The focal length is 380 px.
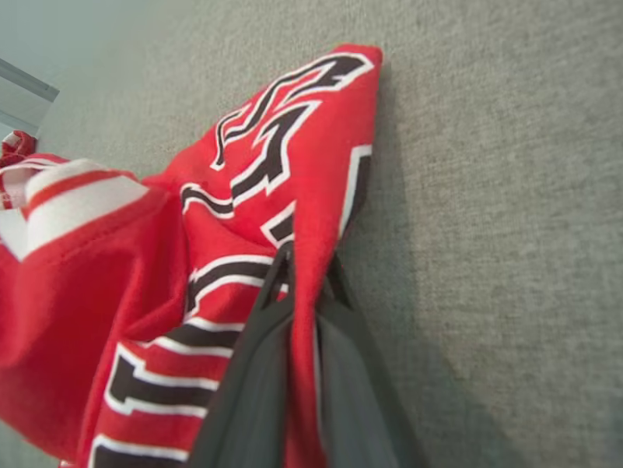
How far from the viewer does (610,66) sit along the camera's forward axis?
0.083 meters

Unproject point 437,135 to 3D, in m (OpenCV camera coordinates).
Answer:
(0.034, -0.026, 0.103)

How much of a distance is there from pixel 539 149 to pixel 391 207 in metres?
0.037

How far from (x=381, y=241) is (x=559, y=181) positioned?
4.3 centimetres

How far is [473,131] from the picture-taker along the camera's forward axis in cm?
9.8

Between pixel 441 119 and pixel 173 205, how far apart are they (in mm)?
91

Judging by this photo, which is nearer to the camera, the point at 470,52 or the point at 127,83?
the point at 470,52

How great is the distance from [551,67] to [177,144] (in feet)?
0.520

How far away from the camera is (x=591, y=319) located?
2.94 inches

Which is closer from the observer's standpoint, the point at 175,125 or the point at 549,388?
the point at 549,388

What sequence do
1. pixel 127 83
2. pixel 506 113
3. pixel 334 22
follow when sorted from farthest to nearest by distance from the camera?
1. pixel 127 83
2. pixel 334 22
3. pixel 506 113

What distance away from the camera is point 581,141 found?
83 mm

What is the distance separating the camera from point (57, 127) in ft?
1.205

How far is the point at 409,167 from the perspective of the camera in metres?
0.106

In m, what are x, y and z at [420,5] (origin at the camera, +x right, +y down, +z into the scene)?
(0.035, -0.072, 0.119)

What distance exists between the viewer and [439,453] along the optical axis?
85 millimetres

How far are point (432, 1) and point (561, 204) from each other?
0.076 metres

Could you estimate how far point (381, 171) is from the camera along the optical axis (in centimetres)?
11.1

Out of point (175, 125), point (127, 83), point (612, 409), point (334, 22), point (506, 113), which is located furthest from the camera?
point (127, 83)

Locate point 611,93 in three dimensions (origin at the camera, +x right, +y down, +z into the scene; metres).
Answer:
(0.064, -0.030, 0.082)

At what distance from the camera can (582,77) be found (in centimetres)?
8.6

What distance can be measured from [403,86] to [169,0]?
10.01 inches

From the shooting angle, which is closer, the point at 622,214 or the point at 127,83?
the point at 622,214
